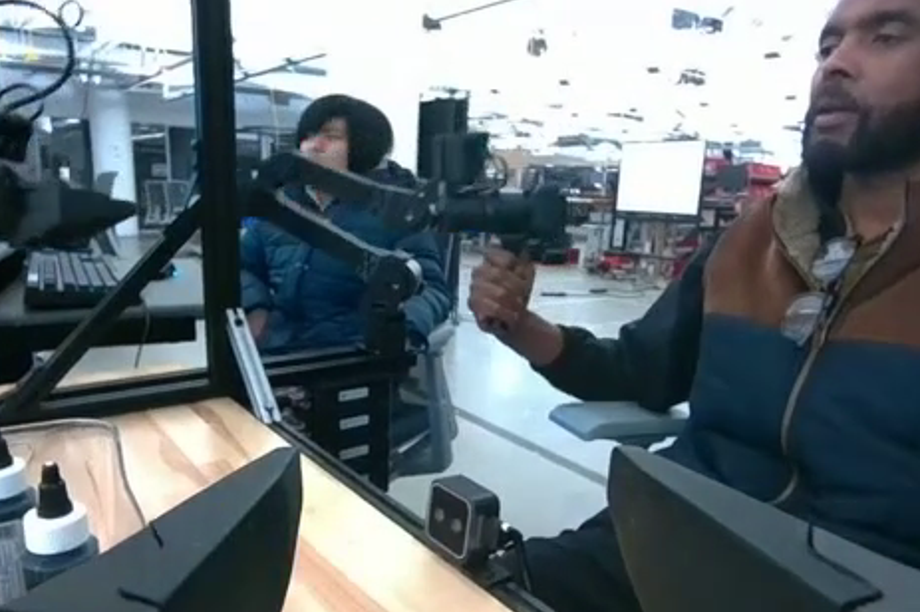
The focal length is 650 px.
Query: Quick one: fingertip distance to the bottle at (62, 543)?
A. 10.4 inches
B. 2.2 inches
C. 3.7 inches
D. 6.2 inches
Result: A. 10.4 inches
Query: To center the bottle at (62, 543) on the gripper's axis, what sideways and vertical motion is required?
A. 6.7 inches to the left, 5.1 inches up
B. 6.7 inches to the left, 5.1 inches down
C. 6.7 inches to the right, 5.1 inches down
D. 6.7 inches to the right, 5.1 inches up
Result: B. 6.7 inches to the left, 5.1 inches down
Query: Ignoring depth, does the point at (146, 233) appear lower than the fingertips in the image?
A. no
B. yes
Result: A. no
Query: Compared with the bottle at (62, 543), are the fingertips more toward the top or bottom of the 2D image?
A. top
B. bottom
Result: A. top
